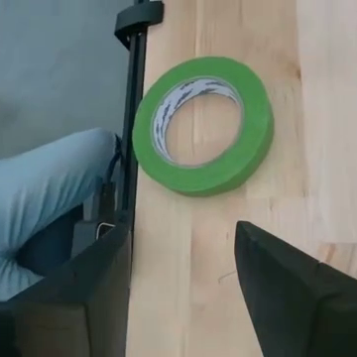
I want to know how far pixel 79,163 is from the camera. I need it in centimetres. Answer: 69.9 centimetres
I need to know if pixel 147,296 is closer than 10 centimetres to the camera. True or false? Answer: False
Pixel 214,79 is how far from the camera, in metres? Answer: 0.282 metres
